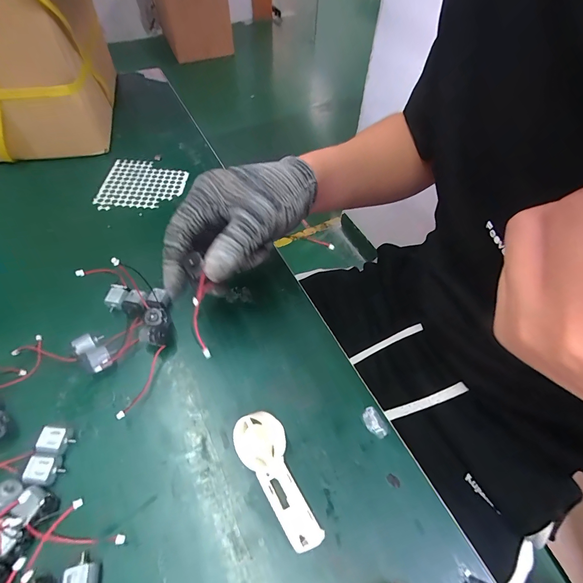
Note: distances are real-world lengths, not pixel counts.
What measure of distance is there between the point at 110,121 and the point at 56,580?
1.846 ft

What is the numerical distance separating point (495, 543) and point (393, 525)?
174mm

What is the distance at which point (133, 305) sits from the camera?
0.310 m

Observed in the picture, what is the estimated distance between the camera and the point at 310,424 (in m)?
0.274

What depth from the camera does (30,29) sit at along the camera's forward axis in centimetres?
34.7

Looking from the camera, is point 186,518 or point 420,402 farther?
point 420,402

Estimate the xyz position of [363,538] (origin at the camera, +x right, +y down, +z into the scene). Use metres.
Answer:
(0.052, 0.178, 0.236)

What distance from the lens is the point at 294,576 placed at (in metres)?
0.220

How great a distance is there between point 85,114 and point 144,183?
0.161 m

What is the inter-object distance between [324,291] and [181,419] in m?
0.296

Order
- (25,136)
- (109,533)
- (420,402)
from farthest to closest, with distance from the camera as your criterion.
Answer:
(25,136) > (420,402) > (109,533)

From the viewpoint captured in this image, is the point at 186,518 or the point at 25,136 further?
the point at 25,136

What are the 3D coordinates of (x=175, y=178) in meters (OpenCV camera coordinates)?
(-0.156, -0.153, 0.442)

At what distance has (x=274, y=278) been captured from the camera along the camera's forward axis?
1.159 ft

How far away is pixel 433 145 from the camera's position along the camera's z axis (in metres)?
0.355

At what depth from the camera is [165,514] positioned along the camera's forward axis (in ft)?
0.772

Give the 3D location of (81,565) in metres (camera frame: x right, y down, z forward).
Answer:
(-0.133, 0.173, 0.207)

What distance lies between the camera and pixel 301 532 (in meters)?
0.220

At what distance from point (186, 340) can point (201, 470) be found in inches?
4.47

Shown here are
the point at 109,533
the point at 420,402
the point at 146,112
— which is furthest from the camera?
the point at 146,112

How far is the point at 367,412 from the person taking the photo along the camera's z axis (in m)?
0.284

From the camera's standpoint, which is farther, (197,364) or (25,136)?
(25,136)

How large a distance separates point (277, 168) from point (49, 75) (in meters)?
0.374
